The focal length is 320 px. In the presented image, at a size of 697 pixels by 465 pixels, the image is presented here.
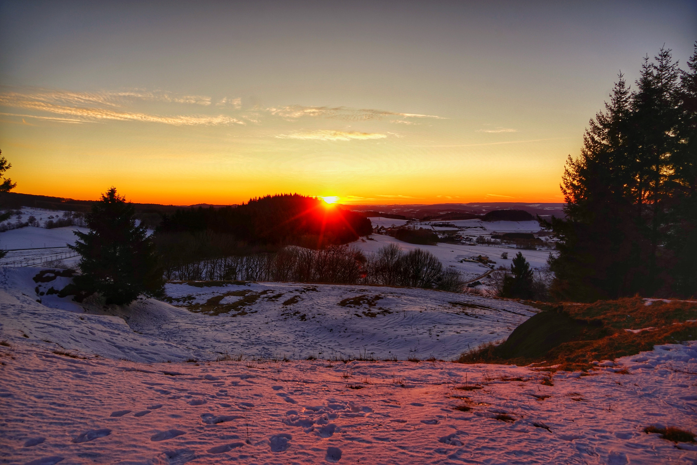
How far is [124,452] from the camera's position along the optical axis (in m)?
3.76

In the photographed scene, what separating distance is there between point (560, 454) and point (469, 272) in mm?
73334

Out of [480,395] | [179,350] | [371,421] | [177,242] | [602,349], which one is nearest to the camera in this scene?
[371,421]

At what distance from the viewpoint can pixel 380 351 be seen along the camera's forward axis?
1717 cm

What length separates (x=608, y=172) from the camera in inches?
897

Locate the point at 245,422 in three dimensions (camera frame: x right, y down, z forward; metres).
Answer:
(-1.58, 2.92, 4.86)

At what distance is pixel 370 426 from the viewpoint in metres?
4.90

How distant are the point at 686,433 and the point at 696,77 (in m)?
25.3

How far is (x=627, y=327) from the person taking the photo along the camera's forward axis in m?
9.61

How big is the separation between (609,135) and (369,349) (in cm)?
2535

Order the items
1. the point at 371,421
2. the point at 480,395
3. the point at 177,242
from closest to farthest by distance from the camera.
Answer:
the point at 371,421 < the point at 480,395 < the point at 177,242

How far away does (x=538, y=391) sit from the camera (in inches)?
251

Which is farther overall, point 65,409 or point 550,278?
point 550,278

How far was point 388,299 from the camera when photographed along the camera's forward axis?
28.0 m

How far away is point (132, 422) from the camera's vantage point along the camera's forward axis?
179 inches

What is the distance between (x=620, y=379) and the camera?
6.42 meters

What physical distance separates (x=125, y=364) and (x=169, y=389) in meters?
2.89

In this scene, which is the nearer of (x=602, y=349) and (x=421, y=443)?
(x=421, y=443)

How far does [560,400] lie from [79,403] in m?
8.20

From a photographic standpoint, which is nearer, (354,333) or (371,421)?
(371,421)

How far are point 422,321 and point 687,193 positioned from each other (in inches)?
737

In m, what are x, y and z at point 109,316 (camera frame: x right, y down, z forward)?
(-11.34, 3.97, 14.92)

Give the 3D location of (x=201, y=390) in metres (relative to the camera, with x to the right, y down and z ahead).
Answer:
(-2.96, 3.18, 6.33)
